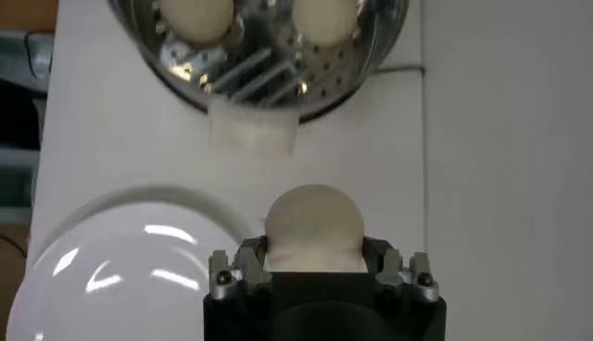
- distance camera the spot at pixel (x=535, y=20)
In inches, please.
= 13.4
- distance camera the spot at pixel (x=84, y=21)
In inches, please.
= 18.0
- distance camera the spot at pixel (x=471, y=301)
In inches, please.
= 16.1
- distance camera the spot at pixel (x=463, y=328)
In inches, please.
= 16.5
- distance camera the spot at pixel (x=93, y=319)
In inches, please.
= 16.4
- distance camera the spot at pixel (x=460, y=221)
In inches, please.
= 17.2
